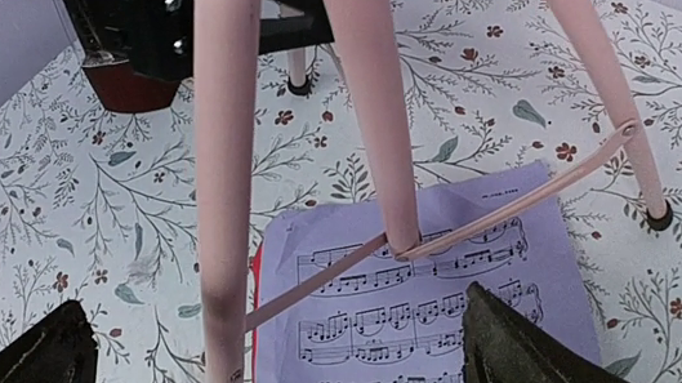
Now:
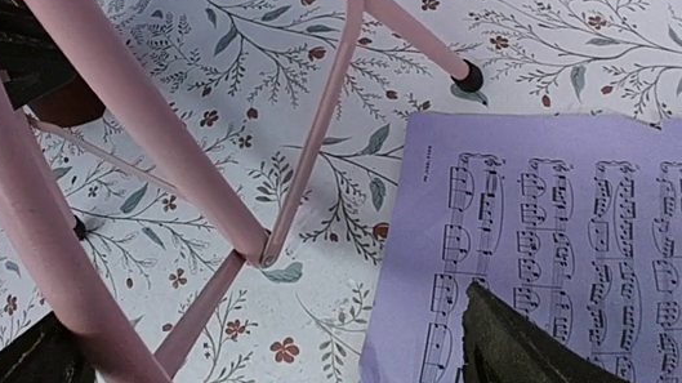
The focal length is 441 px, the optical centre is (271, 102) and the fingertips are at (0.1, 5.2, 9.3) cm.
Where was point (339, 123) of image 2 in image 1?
[412, 131]
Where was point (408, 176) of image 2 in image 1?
[474, 185]
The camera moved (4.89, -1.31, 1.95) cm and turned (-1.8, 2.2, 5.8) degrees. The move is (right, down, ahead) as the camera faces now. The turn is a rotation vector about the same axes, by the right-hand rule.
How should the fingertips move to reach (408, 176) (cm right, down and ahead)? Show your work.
In image 1: (474, 185)
Lens distortion: too large to triangulate
Depth ≈ 27.3 cm
Right of the camera ≈ 8.8 cm
Down from the camera ≈ 4.8 cm
From the fingertips = (right, down, depth) - fingertips = (8.8, 4.8, 27.3) - (0.1, 5.2, 9.3) = (8.7, -0.4, 18.0) cm
Would closing now pinch that exact spot? no
